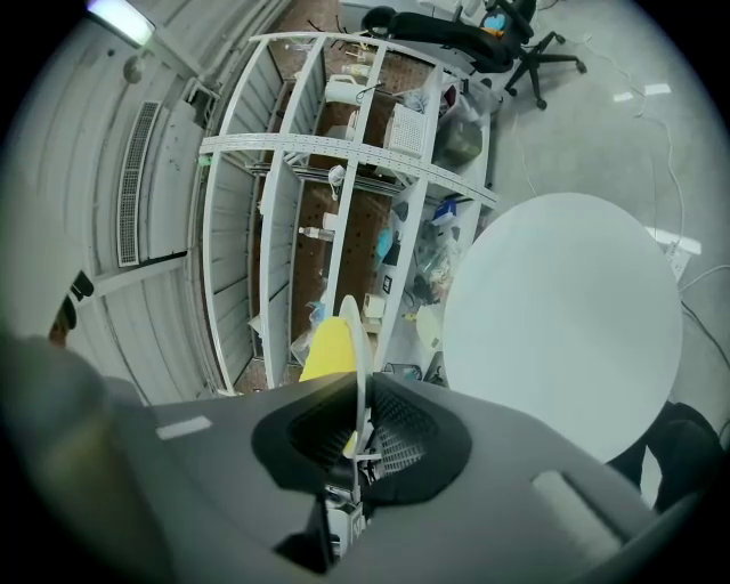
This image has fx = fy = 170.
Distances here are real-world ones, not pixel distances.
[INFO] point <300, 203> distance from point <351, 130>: 0.76 metres
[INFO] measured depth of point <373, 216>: 1.49 metres
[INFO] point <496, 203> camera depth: 0.95 metres
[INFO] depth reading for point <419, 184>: 0.88 metres
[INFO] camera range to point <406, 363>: 1.58 metres
